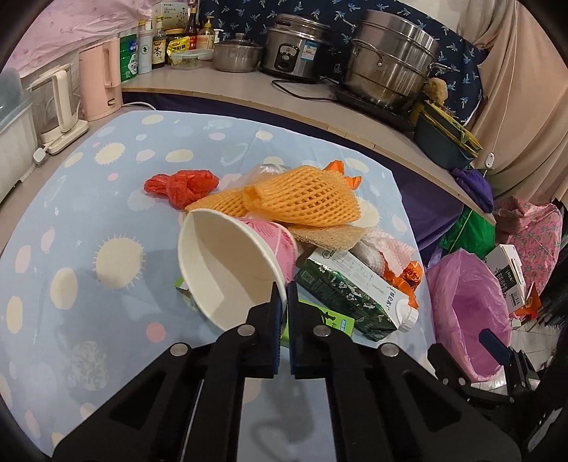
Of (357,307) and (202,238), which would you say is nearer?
(202,238)

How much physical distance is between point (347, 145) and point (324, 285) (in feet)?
1.254

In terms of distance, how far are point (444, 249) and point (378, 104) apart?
60.9 centimetres

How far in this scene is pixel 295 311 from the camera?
0.309 feet

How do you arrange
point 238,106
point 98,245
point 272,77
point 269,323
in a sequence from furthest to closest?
1. point 272,77
2. point 238,106
3. point 98,245
4. point 269,323

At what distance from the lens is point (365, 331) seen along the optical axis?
204 millimetres

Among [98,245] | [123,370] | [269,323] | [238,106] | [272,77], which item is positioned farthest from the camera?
[272,77]

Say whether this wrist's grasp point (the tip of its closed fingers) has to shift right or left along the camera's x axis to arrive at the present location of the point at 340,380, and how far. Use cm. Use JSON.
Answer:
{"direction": "right", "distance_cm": 1.7}

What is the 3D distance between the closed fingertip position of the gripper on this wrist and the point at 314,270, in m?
0.076

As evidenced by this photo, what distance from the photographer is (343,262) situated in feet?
0.670

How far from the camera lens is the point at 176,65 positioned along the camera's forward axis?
1.868ft

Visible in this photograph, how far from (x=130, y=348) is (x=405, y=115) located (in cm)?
89.7

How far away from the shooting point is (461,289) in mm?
348

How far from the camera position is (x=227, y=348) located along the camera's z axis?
67 mm

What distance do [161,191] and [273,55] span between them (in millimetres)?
663

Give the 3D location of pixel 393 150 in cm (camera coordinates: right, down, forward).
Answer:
(26.5, -19.5, 45.9)

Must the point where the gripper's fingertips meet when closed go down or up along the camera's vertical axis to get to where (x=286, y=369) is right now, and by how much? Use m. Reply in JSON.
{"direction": "down", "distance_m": 0.093}

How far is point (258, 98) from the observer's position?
47.1cm

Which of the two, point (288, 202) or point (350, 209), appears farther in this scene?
point (350, 209)

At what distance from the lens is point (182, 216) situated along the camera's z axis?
24.4cm

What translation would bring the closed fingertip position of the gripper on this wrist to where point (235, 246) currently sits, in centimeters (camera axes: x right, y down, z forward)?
(-3.1, -2.4, 0.7)

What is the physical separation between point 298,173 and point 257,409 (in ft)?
0.735

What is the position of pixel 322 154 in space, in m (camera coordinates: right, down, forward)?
(0.074, -0.147, 0.403)

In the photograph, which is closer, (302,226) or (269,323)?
(269,323)

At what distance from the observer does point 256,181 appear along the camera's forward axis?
26.8 centimetres

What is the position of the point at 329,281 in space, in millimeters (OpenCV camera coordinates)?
(42, 47, 196)

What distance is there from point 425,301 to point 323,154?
319 millimetres
